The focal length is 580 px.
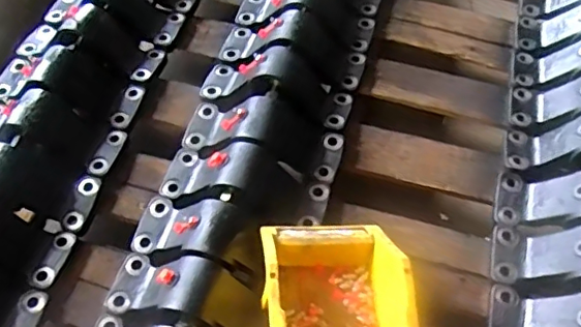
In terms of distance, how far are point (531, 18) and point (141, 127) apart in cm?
68.2

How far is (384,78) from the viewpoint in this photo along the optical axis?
92.1 centimetres

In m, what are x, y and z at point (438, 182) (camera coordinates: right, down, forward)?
(0.209, 0.027, 0.821)

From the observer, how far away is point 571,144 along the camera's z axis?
791 millimetres

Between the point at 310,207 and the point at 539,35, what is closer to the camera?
the point at 310,207

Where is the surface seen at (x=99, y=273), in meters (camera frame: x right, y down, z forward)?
(-0.249, 0.144, 0.761)

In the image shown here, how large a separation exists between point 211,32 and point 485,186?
0.522m

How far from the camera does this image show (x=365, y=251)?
709 mm

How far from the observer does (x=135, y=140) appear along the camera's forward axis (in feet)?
2.884

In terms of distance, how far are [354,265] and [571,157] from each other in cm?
33.4

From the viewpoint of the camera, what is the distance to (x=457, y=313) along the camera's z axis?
715mm

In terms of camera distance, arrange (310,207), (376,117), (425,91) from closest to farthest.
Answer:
(310,207), (425,91), (376,117)

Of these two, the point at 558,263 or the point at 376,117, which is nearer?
the point at 558,263

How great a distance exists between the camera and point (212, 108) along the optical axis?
870 mm

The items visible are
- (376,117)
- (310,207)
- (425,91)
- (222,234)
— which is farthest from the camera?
(376,117)

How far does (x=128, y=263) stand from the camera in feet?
2.426

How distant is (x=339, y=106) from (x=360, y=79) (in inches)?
2.62

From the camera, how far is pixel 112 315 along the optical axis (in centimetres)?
69.8

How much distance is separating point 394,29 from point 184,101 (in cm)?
37.2

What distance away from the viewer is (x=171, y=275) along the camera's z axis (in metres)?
0.665

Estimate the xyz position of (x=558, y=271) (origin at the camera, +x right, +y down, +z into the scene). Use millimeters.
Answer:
(322, 130, 698)

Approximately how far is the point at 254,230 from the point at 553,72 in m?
0.533

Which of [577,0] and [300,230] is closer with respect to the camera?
[300,230]
